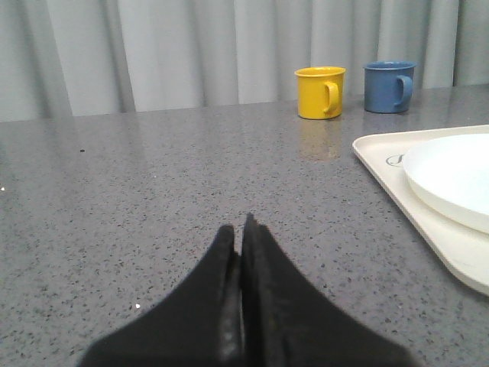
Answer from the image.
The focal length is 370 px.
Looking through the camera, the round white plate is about 340 mm away.
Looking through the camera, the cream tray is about 406 mm away.
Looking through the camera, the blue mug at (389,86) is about 547 mm away.
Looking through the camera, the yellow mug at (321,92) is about 544 mm away.
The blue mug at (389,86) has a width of 71 mm.
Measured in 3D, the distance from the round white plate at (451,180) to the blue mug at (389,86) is 244 mm.
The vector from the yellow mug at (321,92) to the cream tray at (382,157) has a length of 173 mm.
